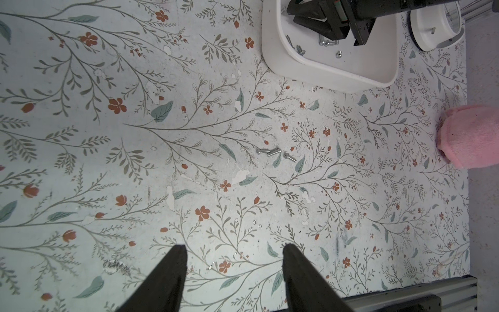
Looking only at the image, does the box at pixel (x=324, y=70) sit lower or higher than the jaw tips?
higher

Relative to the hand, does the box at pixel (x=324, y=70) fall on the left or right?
right

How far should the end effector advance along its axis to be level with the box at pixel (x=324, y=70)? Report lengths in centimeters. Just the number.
20.1

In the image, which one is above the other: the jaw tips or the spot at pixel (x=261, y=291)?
the jaw tips

